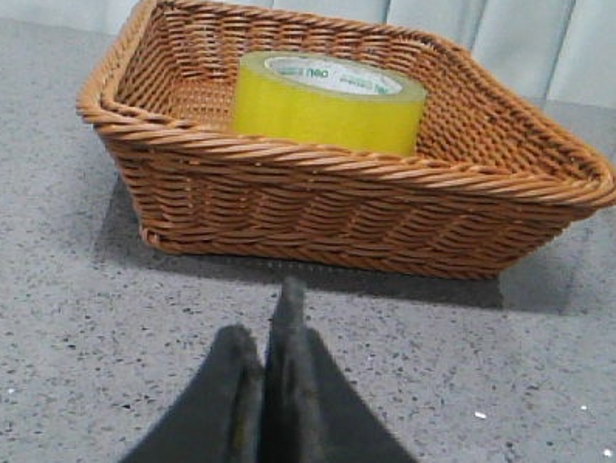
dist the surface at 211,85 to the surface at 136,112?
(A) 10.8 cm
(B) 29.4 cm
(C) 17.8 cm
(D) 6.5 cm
(B) 29.4 cm
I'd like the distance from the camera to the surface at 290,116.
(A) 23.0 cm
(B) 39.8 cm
(B) 39.8 cm
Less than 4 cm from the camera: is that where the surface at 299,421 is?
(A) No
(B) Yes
(A) No
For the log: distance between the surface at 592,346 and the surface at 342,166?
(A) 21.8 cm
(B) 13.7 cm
(B) 13.7 cm
